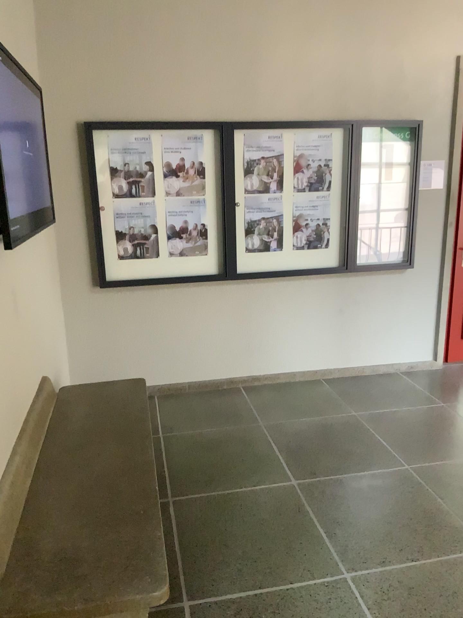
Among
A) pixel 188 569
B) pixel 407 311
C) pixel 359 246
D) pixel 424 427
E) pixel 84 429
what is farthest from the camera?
pixel 407 311

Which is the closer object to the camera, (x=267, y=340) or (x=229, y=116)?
(x=229, y=116)

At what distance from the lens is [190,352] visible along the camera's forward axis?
13.1 ft

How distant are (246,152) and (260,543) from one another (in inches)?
102

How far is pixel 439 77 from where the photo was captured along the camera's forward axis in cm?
389

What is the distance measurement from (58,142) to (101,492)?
243 centimetres

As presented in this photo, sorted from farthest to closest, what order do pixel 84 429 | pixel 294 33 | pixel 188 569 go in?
pixel 294 33
pixel 84 429
pixel 188 569

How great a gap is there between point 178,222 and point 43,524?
2.39 metres

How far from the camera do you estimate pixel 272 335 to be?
411 centimetres

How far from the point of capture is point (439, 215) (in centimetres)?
413

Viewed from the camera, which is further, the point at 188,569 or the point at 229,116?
the point at 229,116

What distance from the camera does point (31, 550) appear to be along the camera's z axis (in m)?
1.67

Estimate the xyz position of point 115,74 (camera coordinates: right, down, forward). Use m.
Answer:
(-0.77, -1.52, 3.44)

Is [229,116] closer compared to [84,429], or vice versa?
[84,429]

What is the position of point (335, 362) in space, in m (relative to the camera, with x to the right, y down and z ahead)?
(0.87, 0.50, 4.27)

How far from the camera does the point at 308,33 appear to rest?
3631 mm

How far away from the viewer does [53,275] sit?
339 centimetres

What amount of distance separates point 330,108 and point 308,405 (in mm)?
2178

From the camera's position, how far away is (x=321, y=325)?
4172 mm

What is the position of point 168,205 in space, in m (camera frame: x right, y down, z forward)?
(-0.44, -0.70, 3.70)

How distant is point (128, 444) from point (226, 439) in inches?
42.4

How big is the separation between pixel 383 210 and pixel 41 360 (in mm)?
2772

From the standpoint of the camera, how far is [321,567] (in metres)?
2.19
